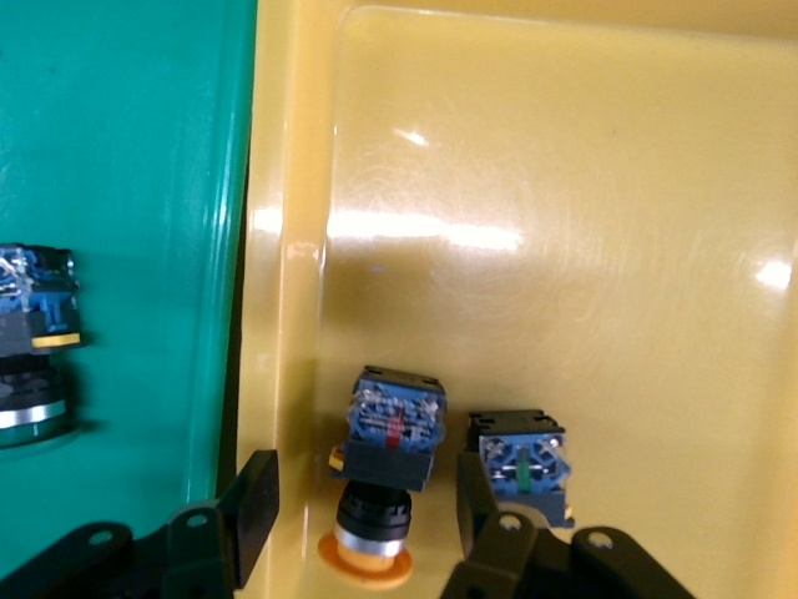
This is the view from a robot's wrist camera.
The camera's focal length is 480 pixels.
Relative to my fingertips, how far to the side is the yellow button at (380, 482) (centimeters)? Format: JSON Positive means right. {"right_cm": 0.3}
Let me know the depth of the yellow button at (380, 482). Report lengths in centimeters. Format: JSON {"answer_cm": 18.0}
